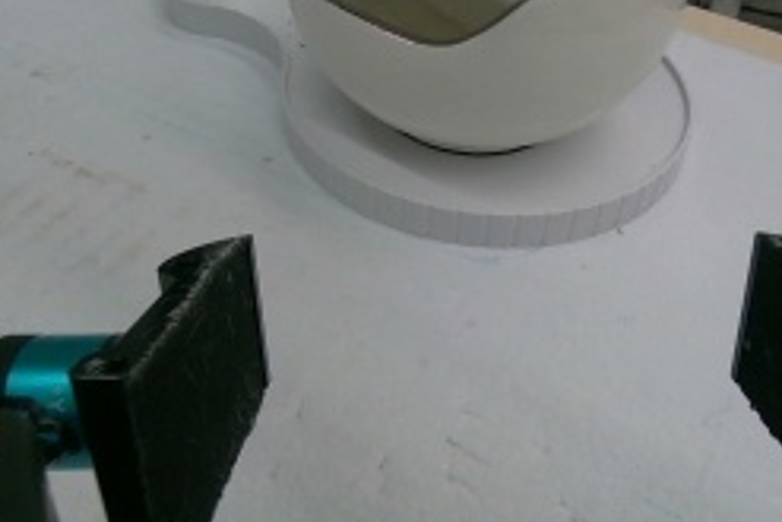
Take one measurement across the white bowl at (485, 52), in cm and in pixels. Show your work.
True size ≈ 11.1 cm
Edges: (308, 44), (663, 44)
Apparent size = 663 − 308 = 355 px
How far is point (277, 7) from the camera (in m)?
0.31
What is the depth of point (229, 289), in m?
0.10
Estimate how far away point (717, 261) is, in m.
0.24
